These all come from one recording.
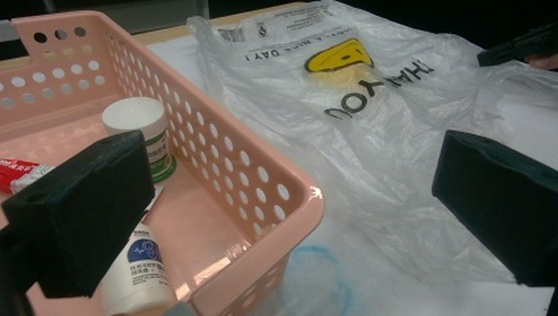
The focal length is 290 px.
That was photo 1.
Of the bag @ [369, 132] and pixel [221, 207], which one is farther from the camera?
The bag @ [369, 132] is the more distant one.
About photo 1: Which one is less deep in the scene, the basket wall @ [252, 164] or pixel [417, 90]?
The basket wall @ [252, 164] is closer.
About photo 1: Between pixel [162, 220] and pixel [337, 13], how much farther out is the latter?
Around 0.34 m, I think.
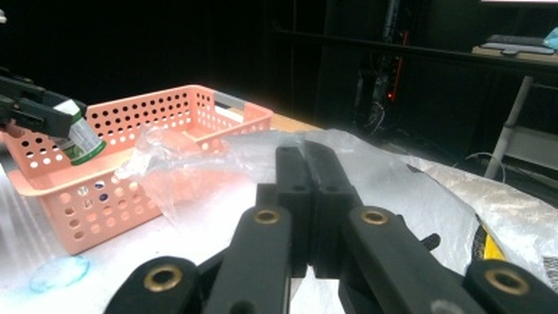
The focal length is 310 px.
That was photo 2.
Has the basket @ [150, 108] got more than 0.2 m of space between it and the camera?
Yes.
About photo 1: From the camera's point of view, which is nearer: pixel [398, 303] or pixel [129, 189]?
Pixel [129, 189] is closer.
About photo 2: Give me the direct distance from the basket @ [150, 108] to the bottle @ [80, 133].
My estimate is 0.23 m.
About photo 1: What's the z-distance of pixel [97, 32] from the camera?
0.26 m.
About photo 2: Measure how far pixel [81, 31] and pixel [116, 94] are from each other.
That's roughly 0.24 m.
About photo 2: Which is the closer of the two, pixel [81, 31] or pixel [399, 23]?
It's pixel [81, 31].
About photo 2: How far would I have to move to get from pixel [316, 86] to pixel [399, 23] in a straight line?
About 0.79 m.
